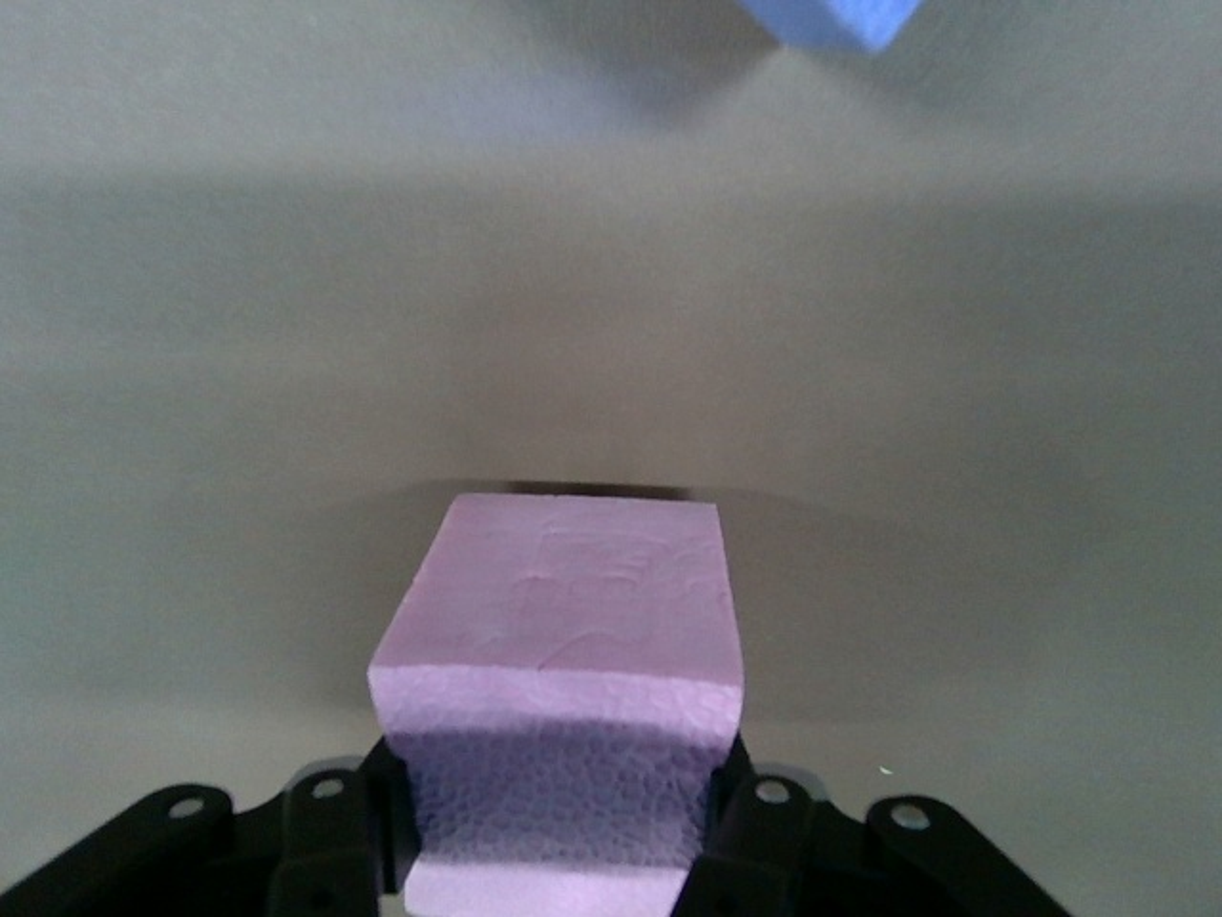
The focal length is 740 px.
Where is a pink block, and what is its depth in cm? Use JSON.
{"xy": [558, 663], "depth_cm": 11.6}
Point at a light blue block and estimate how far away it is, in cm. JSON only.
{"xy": [863, 37], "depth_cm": 8.5}
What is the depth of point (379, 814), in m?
0.120
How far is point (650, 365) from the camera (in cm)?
16.5
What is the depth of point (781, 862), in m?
0.093
